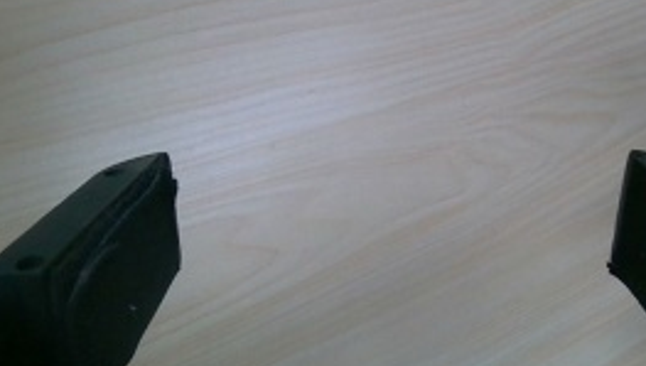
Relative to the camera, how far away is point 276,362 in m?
0.261

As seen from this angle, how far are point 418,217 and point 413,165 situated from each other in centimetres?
2.9

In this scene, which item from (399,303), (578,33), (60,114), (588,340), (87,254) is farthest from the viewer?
(578,33)

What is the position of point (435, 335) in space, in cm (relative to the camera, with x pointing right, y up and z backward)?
(6.0, -8.0, -28.6)

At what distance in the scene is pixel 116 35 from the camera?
0.261m

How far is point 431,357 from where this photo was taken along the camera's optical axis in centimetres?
28.3

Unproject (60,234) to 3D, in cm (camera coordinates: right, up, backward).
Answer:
(-3.5, -0.7, -7.2)

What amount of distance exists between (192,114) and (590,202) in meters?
0.244

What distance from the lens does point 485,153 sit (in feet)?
1.017

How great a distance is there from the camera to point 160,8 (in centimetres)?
26.8

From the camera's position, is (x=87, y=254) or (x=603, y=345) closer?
(x=87, y=254)

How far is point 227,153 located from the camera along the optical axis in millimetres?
268

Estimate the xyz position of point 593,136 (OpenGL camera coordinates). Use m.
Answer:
(0.174, 0.030, -0.335)

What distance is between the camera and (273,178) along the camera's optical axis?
0.894 feet

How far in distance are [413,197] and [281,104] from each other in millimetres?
88

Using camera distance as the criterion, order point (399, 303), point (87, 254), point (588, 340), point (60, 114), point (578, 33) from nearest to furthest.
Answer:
point (87, 254) → point (60, 114) → point (399, 303) → point (588, 340) → point (578, 33)

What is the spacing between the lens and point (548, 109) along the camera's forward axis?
1.076 ft

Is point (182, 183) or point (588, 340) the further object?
point (588, 340)

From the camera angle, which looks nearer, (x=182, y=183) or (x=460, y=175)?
(x=182, y=183)

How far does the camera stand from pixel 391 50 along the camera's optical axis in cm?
30.2

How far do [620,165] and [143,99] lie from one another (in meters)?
0.293

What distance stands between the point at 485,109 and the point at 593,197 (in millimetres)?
91

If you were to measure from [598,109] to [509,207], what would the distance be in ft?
0.328
